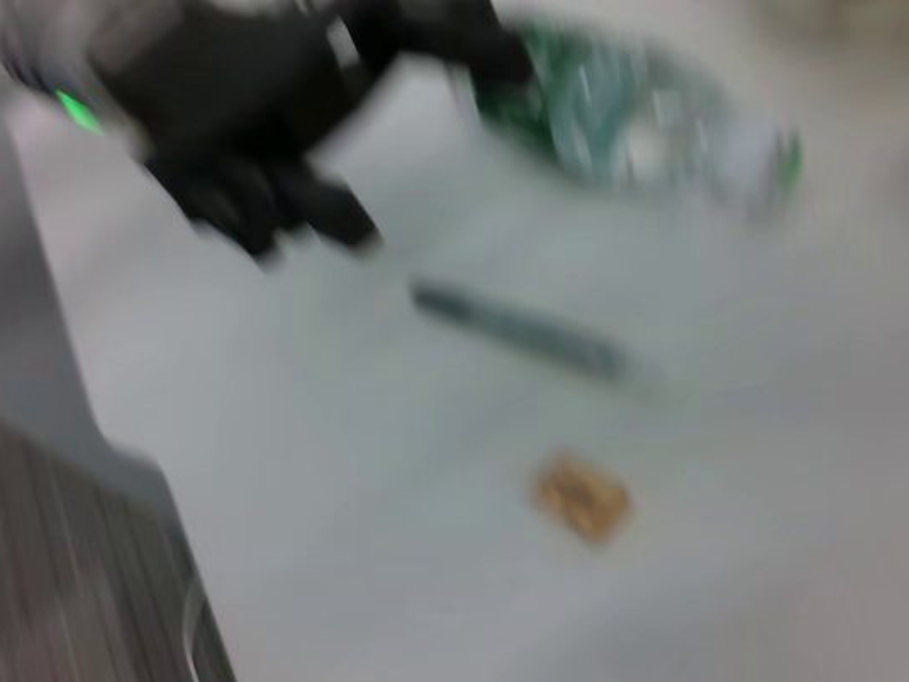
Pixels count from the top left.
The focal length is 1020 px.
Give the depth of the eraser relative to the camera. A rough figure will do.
~35 cm
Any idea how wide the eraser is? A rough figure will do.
~2 cm
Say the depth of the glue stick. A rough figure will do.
~42 cm
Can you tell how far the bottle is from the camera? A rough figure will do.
~39 cm
